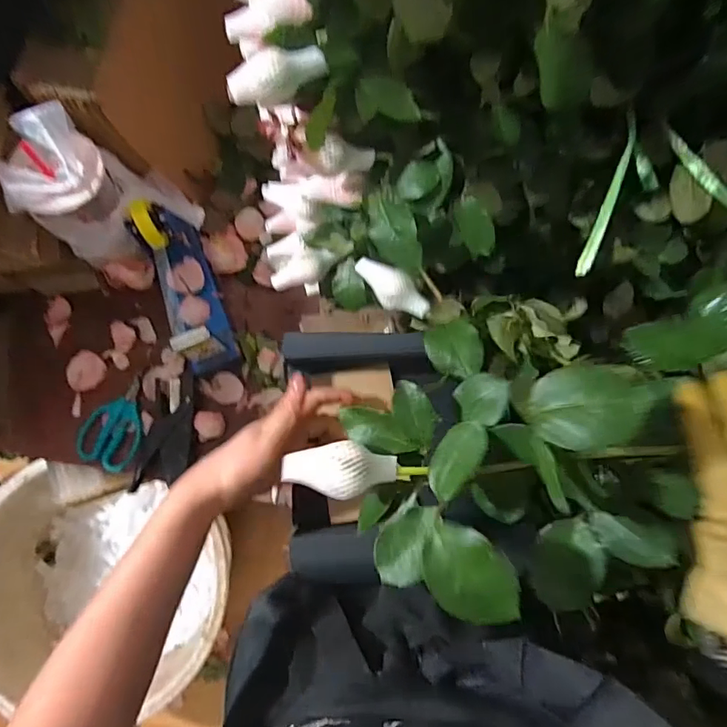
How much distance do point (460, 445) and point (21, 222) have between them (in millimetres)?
481

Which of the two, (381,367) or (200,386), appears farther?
(200,386)

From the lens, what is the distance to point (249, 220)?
0.659m

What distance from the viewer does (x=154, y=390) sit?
0.611 m

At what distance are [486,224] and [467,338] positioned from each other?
10.5 centimetres

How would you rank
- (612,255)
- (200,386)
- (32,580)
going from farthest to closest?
(32,580)
(200,386)
(612,255)

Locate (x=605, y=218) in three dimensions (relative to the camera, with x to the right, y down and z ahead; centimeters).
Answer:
(20.7, -12.4, 42.5)

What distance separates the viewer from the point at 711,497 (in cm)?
33.0

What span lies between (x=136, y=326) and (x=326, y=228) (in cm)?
28.0

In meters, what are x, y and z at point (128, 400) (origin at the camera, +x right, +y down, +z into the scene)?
(-0.293, 0.047, 0.619)

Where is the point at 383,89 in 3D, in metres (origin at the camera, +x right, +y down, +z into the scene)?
(0.015, -0.197, 0.359)

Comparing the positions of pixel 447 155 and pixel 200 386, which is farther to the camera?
pixel 200 386

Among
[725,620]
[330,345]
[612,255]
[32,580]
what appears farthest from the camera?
[32,580]

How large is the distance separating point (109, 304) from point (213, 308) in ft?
0.496

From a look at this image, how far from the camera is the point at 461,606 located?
30.9 centimetres

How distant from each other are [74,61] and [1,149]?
112 millimetres

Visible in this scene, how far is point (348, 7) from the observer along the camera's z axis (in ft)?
1.068

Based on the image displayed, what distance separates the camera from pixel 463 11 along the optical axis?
339mm

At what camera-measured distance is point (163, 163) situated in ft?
1.943

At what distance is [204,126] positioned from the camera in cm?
63.7

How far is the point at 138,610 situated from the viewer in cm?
35.8

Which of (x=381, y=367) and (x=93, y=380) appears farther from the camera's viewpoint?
(x=93, y=380)

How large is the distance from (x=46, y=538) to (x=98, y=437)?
886mm
